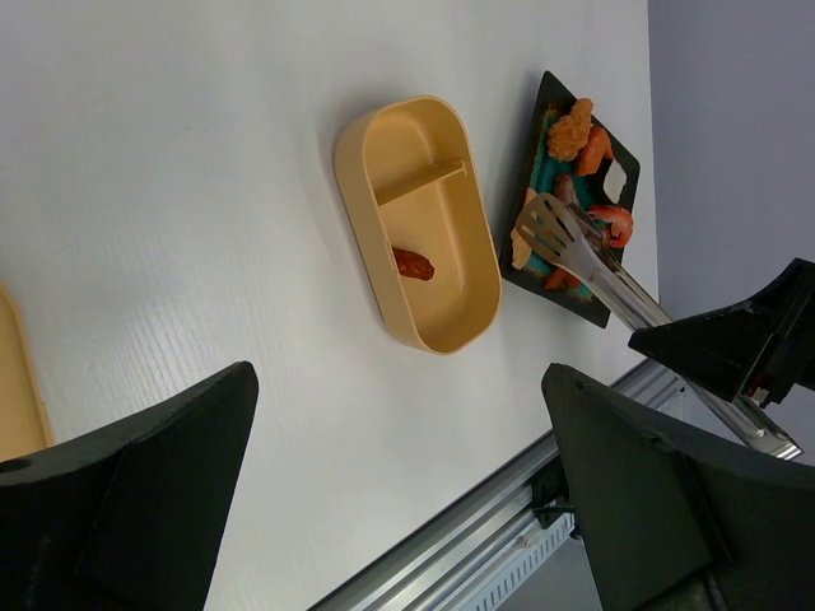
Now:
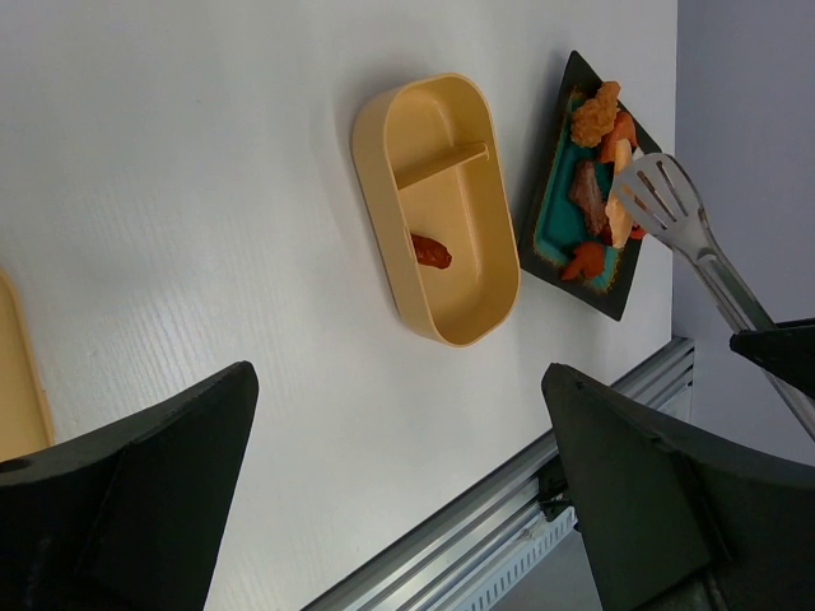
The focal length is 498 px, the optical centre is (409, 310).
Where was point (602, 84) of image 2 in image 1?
[576, 101]
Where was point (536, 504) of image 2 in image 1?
[530, 512]
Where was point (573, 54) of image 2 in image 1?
[546, 74]
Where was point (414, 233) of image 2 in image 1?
[396, 247]
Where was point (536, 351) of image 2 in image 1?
[523, 358]
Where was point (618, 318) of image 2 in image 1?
[603, 326]
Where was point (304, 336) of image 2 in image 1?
[293, 348]
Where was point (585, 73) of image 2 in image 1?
[558, 91]
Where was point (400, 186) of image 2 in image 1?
[380, 202]
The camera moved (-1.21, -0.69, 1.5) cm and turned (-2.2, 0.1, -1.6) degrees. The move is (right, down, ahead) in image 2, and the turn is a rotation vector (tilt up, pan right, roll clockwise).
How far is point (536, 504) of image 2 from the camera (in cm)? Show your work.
Match in image 1: (530, 512)
Lens distortion: small
Without the rotation = (530, 512) rotated by (2.2, -0.1, 1.6) degrees = (522, 493)
Parallax in x = 522 - 536 = -14 px
Pixels from centre = 522 - 409 = 113 px
Depth = (focal length * move right - pixels from centre * move ahead) / parallax = (498 * (-1.21) - 113 * 1.5) / (-14) = (-602.58 - 169.5) / (-14) = -772.08 / (-14) = 55.1 cm
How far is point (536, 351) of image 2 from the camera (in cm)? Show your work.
Match in image 1: (523, 358)
Lens distortion: small
Without the rotation = (523, 358) rotated by (2.2, -0.1, 1.6) degrees = (521, 342)
Parallax in x = 521 - 536 = -15 px
Pixels from centre = 521 - 409 = 112 px
Depth = (focal length * move right - pixels from centre * move ahead) / parallax = (498 * (-1.21) - 112 * 1.5) / (-15) = (-602.58 - 168) / (-15) = -770.58 / (-15) = 51.4 cm
